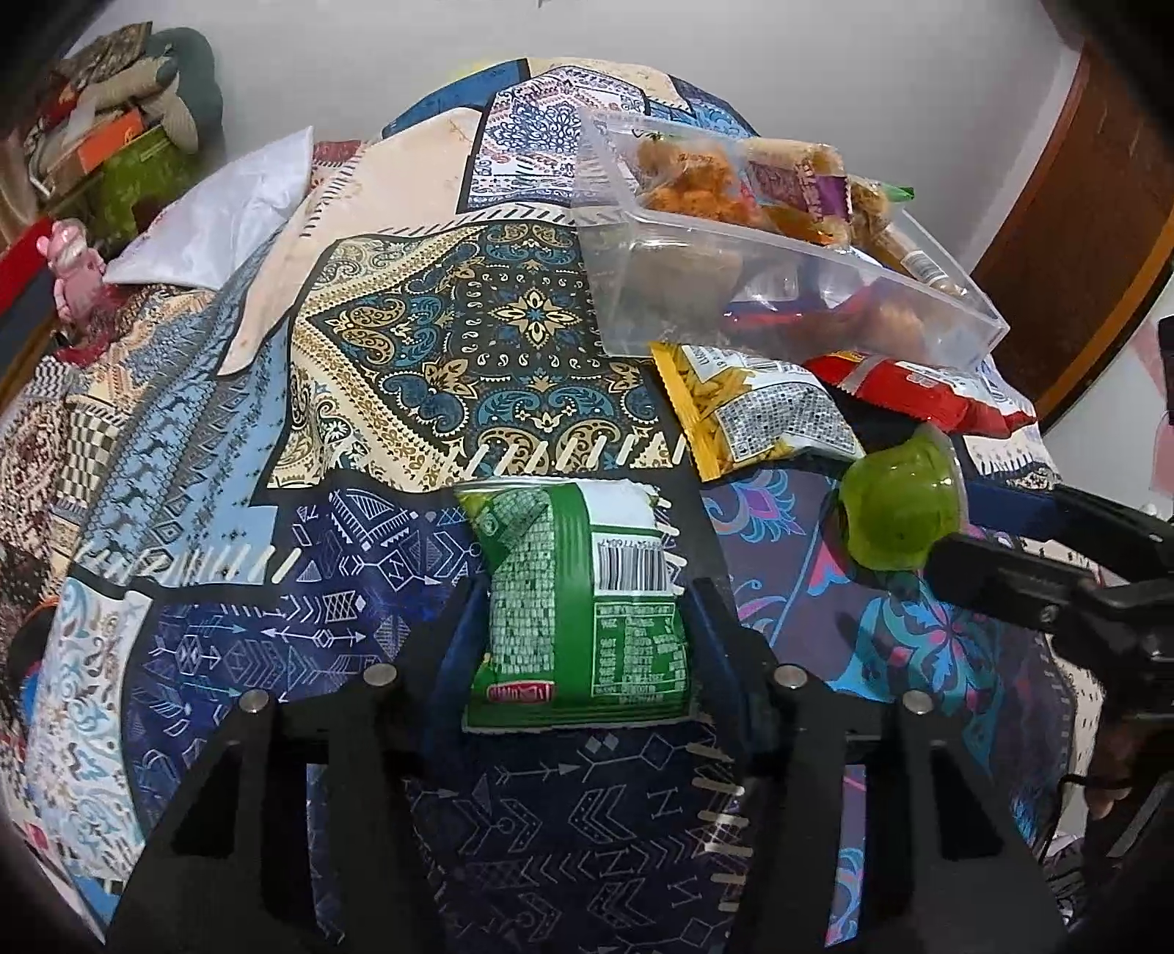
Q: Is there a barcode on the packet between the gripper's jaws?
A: Yes
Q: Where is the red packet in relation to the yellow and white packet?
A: The red packet is to the right of the yellow and white packet.
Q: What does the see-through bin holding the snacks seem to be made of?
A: Clear plastic
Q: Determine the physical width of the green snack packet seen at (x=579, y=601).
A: roughly 1.8 inches
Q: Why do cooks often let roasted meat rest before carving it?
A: Resting helps the meat hold on to its juices when it is cut.
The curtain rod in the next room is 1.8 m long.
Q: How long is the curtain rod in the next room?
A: The curtain rod is 1.8 m long.
